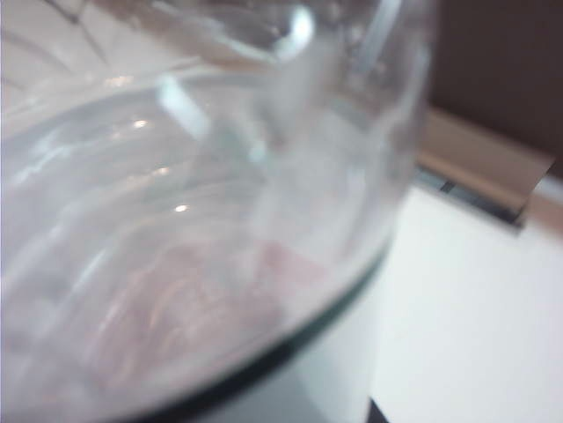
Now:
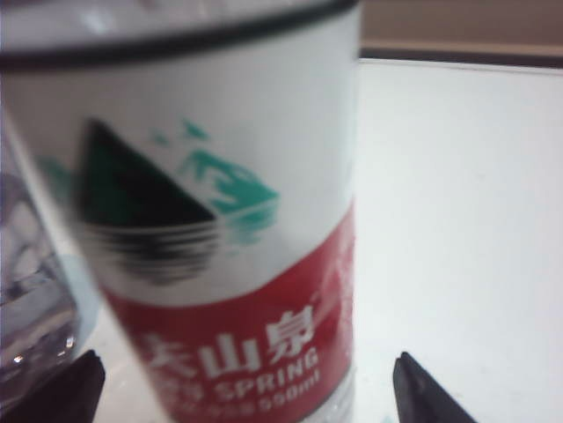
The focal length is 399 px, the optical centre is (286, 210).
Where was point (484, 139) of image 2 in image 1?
[413, 284]
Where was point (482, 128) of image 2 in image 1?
[415, 268]
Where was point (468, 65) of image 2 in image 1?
[421, 180]
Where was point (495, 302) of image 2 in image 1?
out of view
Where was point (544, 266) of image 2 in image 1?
out of view
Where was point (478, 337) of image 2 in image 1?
out of view
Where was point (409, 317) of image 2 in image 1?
out of view
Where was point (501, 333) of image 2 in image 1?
out of view
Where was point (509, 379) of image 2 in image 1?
out of view
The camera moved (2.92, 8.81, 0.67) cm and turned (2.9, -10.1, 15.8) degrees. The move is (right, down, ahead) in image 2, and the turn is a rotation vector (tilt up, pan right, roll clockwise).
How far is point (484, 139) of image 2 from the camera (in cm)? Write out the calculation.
Match in image 1: (413, 284)
Lens distortion: small
Without the rotation = (413, 284) rotated by (-2.9, 10.1, -15.8) degrees = (517, 261)
Parallax in y = 261 - 139 = 122 px
Pixels from centre = 261 - 210 = 51 px
Depth = (focal length · move down - pixels from centre · move ahead) / parallax = (399 · 8.81 - 51 · 0.67) / 122 = (3515.19 - 34.17) / 122 = 3481.02 / 122 = 28.5 cm
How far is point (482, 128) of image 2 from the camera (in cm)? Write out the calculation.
Match in image 1: (415, 268)
Lens distortion: small
Without the rotation = (415, 268) rotated by (-2.9, 10.1, -15.8) degrees = (514, 243)
Parallax in y = 243 - 128 = 115 px
Pixels from centre = 243 - 210 = 33 px
Depth = (focal length · move down - pixels from centre · move ahead) / parallax = (399 · 8.81 - 33 · 0.67) / 115 = (3515.19 - 22.11) / 115 = 3493.08 / 115 = 30.4 cm
